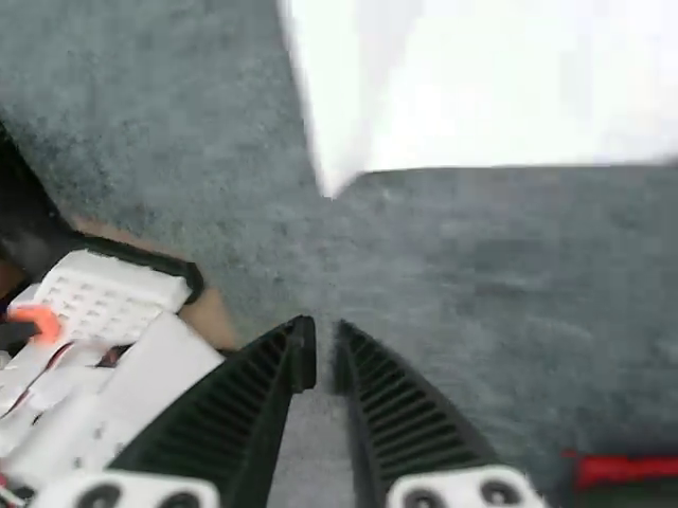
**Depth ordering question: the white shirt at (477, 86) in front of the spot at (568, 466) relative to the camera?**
yes

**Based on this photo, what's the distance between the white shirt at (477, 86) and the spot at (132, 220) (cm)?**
about 14.8 centimetres

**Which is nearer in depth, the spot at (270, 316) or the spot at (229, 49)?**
the spot at (229, 49)

